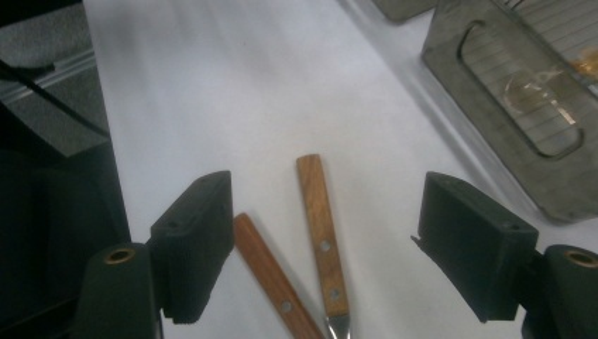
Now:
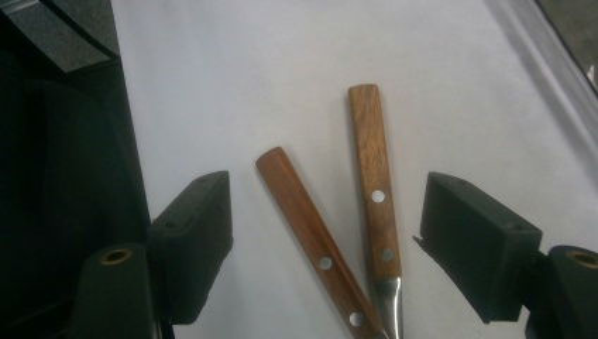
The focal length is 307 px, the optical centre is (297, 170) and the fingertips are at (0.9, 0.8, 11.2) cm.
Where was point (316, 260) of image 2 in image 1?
[279, 305]
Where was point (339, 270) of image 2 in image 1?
[297, 312]
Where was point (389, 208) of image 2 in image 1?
[335, 255]
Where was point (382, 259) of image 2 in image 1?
[332, 298]
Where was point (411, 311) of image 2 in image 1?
out of view
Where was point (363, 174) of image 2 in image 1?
[311, 228]
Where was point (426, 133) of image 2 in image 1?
[362, 188]
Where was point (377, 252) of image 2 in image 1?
[327, 292]
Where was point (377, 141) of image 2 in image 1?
[321, 201]
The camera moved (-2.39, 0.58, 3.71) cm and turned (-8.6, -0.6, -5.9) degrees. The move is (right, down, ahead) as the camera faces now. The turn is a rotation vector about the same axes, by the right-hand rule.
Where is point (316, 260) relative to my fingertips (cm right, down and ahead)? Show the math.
Same point in image 1: (279, 305)
Lens distortion: small
Without the rotation = (279, 305) rotated by (8.6, 0.6, 5.9) degrees = (272, 251)
Disparity in x = 272 − 316 = -44 px
Pixels from centre = 272 − 297 = -25 px
Depth = (focal length × move right − pixels from centre × move ahead) ÷ disparity = (307 × (-2.39) − (-25) × 3.71) ÷ (-44) = (-733.73 − (-92.75)) ÷ (-44) = -640.98 ÷ (-44) = 14.6 cm
Right of the camera = (x − centre x) × depth ÷ focal length = (316 − 297) × 14.6 ÷ 307 = 0.9 cm
Down from the camera = (y − centre y) × depth ÷ focal length = (260 − 170) × 14.6 ÷ 307 = 4.3 cm
Offset = (right, down, depth) − fingertips = (0.9, 4.3, 14.6) − (0.9, 0.8, 11.2) = (0.0, 3.5, 3.4) cm
Would closing now pinch that exact spot? no
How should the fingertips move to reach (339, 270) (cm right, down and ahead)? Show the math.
Same point in image 1: (297, 312)
Lens distortion: small
Without the rotation = (297, 312) rotated by (8.6, 0.6, 5.9) degrees = (289, 259)
Disparity in x = 289 − 339 = -50 px
Pixels from centre = 289 − 297 = -8 px
Depth = (focal length × move right − pixels from centre × move ahead) ÷ disparity = (307 × (-2.39) − (-8) × 3.71) ÷ (-50) = (-733.73 − (-29.68)) ÷ (-50) = -704.05 ÷ (-50) = 14.1 cm
Right of the camera = (x − centre x) × depth ÷ focal length = (339 − 297) × 14.1 ÷ 307 = 1.9 cm
Down from the camera = (y − centre y) × depth ÷ focal length = (270 − 170) × 14.1 ÷ 307 = 4.6 cm
Offset = (right, down, depth) − fingertips = (1.9, 4.6, 14.1) − (0.9, 0.8, 11.2) = (1.0, 3.8, 2.9) cm
Would closing now pinch that exact spot? no
